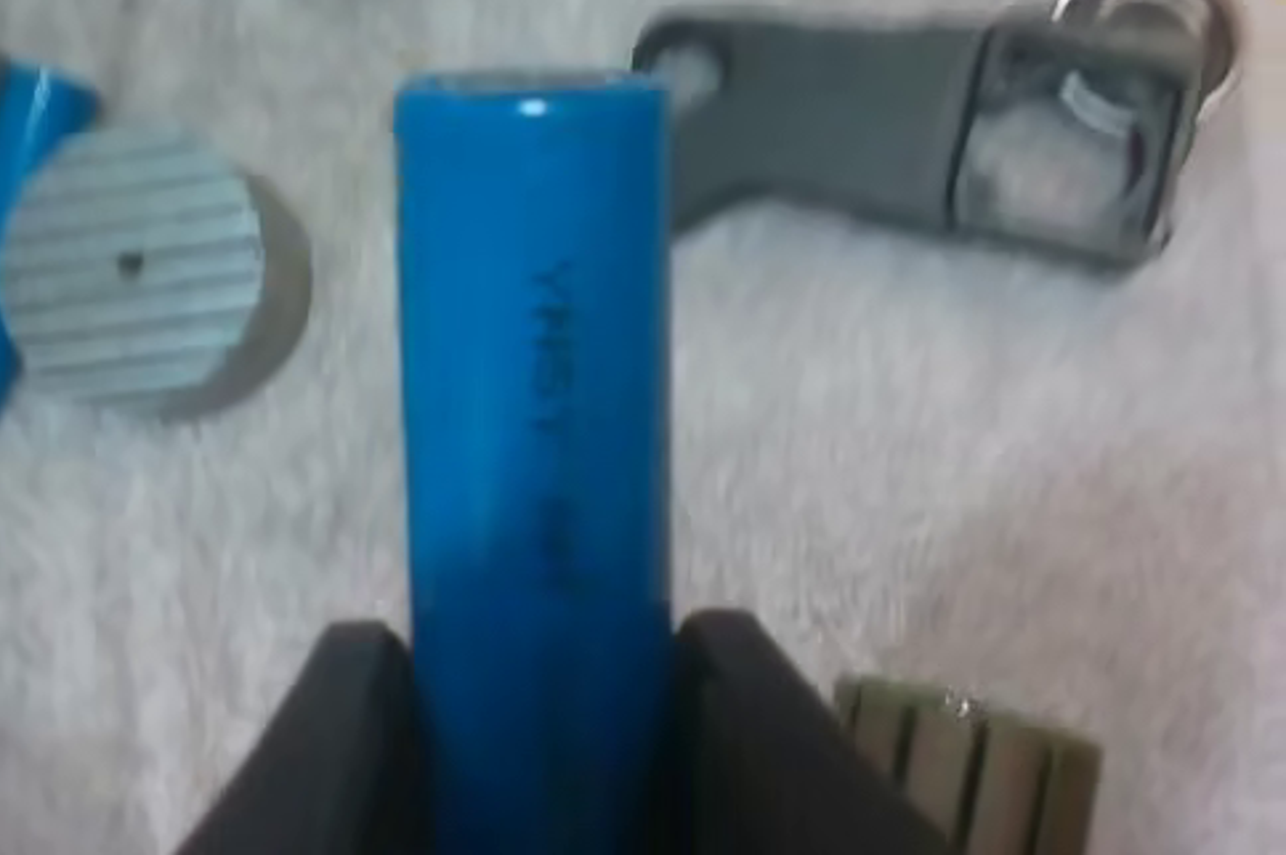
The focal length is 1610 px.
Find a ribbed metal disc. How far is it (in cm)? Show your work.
Location: (155, 269)
Opposite edges: (5, 238), (306, 303)
Apparent size = √((306 − 5)² + (303 − 238)²) = 308 px
True size ≈ 5.4 cm
Depth = focal length × true size ÷ apparent size = 1610 × 5.4 ÷ 308 = 28.2 cm
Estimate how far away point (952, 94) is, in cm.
27.1
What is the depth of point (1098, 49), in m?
0.27
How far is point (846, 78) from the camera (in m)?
0.28
